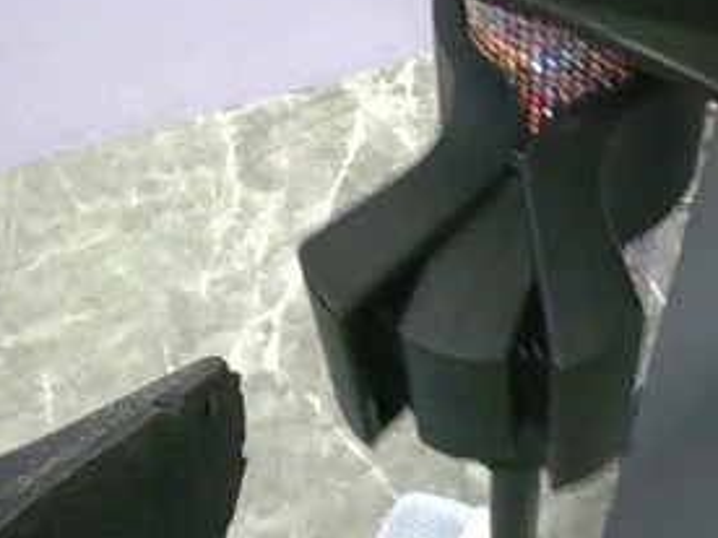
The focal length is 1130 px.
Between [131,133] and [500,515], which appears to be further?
[131,133]

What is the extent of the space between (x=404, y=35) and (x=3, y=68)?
198 millimetres

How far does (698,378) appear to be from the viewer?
0.447 m

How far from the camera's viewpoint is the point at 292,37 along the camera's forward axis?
607 mm

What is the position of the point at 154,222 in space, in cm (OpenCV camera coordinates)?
(-9.5, -2.3, 58.3)

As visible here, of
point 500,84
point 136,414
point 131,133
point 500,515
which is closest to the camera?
point 136,414

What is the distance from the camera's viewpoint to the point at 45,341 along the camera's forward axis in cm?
54.8

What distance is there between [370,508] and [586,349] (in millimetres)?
350

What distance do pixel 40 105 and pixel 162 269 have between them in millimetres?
103

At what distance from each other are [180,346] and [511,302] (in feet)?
1.295

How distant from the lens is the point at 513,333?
0.158 metres

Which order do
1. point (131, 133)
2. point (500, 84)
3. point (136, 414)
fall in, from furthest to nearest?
point (131, 133) > point (500, 84) > point (136, 414)

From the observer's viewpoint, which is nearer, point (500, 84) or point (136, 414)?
point (136, 414)

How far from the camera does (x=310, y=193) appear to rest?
58.7 cm

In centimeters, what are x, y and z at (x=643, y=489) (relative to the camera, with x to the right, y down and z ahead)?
(10.9, 8.6, 42.2)

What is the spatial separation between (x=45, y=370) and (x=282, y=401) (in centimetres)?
10.5

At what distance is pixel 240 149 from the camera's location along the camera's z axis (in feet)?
1.991

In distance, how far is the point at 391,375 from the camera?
0.180 m

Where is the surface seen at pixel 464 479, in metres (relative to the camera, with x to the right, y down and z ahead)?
(0.047, 0.091, 0.491)

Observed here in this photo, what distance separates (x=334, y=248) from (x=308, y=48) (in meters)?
0.457

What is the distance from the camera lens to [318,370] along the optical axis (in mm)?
528

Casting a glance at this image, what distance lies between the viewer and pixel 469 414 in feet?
0.545
